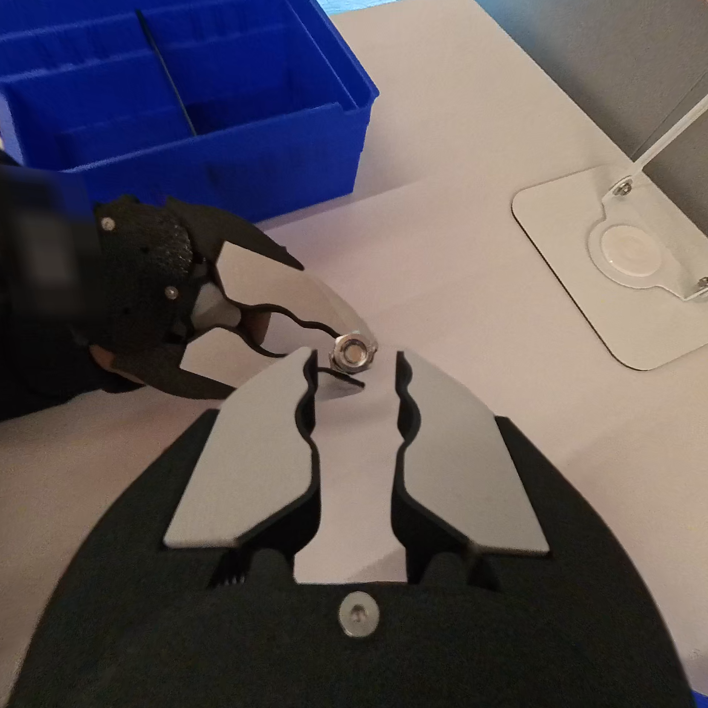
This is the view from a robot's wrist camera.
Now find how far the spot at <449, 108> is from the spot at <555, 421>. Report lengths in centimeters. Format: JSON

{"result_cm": 38.6}

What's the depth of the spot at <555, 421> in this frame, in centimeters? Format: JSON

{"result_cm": 28.9}

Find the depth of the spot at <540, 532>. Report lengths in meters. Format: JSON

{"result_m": 0.061}

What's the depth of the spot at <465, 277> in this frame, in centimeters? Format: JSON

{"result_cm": 34.0}

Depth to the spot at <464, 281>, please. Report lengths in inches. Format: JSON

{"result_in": 13.3}

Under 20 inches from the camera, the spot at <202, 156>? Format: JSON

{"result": true}

